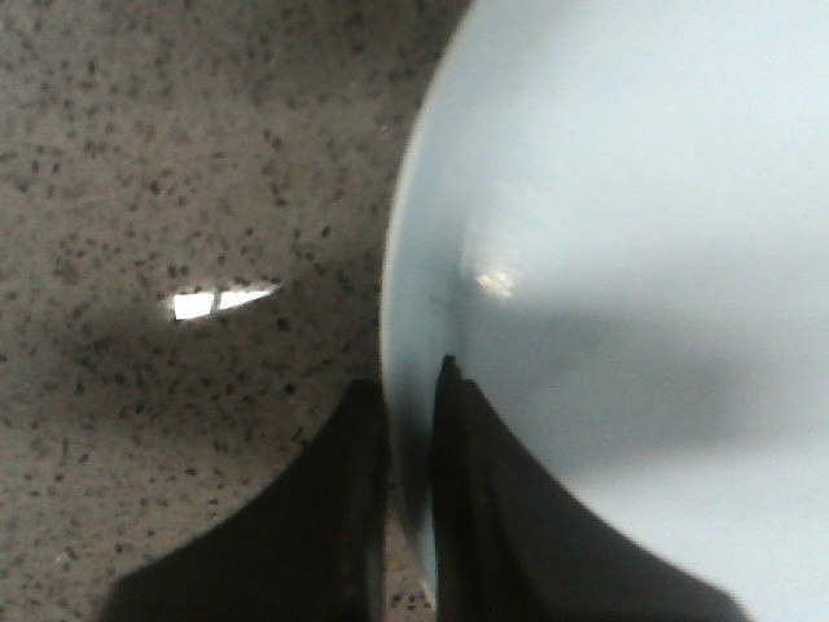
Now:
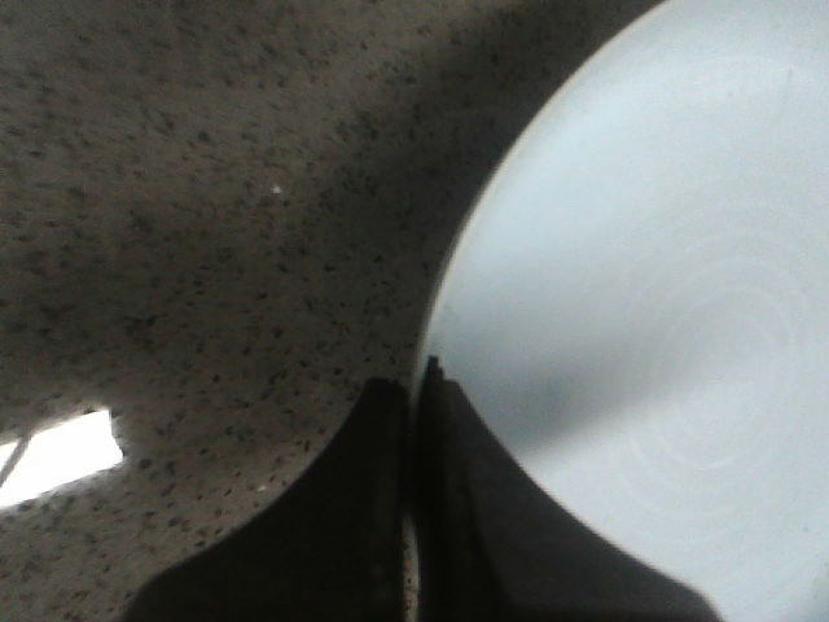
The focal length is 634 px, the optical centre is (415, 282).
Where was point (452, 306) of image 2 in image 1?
moved
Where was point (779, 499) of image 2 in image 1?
out of view
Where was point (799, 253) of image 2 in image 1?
out of view
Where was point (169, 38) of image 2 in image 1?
out of view
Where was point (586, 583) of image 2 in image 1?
on the gripper
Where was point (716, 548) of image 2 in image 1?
out of view
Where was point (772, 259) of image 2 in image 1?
out of view
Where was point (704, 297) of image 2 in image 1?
out of view
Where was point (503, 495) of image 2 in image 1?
on the gripper
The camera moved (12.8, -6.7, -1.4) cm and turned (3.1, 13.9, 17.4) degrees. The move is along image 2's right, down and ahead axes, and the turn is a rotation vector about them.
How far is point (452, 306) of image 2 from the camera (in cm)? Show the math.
Match in image 1: it moved, so can't triangulate
Depth ≈ 13.4 cm
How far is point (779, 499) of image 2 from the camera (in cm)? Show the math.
Match in image 1: out of view, so can't triangulate
Depth ≈ 17.9 cm
